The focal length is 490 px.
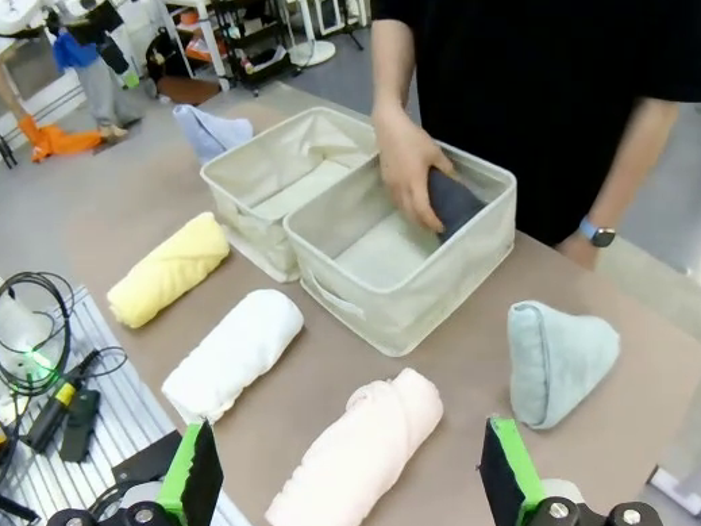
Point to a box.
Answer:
[389, 283]

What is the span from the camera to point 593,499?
1.571 ft

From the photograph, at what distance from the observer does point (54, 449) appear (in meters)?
0.78

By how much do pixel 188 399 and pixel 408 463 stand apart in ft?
0.93

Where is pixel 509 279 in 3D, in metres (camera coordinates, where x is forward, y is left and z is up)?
(0.714, -0.240, -0.023)

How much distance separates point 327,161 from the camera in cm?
97.0

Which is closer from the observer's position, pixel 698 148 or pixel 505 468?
pixel 505 468

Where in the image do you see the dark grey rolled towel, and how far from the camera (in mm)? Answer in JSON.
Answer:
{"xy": [453, 200], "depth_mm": 689}

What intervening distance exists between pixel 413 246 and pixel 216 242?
32.3 cm

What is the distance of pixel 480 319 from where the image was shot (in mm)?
675

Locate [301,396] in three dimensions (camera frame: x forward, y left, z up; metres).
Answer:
(0.638, 0.065, -0.178)

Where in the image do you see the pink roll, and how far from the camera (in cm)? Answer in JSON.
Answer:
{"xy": [355, 471], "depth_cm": 48.5}

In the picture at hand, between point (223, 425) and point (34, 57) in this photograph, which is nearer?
point (223, 425)

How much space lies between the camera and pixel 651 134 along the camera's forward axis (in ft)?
1.99

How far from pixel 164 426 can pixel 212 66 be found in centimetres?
300.0

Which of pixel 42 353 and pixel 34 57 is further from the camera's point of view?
pixel 34 57

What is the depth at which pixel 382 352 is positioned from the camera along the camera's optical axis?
2.183ft

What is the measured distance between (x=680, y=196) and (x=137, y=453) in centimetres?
244.1

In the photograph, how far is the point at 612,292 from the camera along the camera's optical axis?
0.67 meters

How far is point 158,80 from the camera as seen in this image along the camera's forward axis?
3491mm
